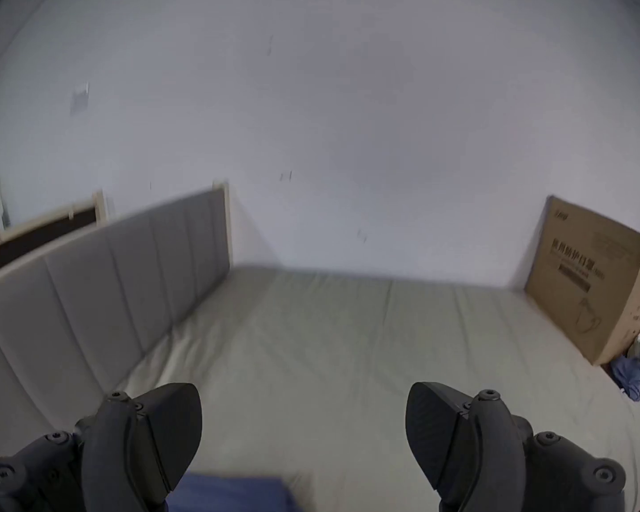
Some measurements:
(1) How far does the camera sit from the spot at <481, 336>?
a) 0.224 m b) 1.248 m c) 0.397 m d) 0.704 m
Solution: d
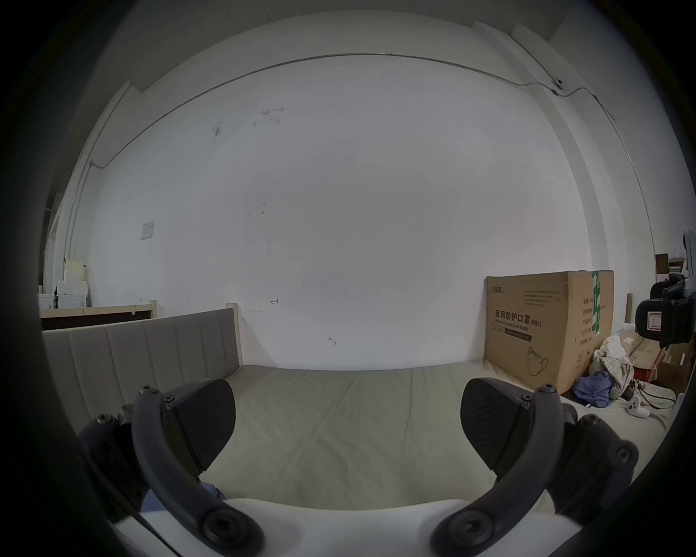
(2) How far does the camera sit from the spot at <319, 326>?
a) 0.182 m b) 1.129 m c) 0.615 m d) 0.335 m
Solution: b
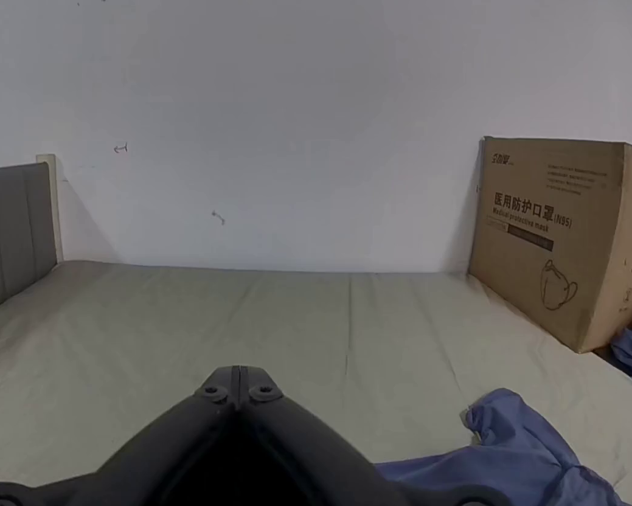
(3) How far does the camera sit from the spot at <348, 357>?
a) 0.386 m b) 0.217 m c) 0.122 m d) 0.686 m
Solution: d
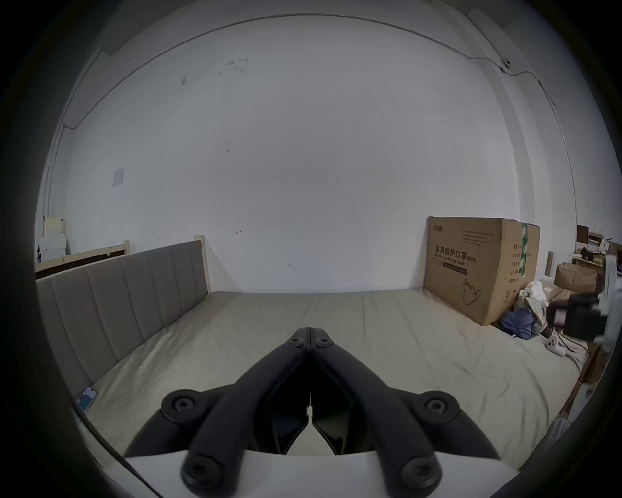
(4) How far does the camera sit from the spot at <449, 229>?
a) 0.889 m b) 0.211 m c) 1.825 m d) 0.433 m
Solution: a
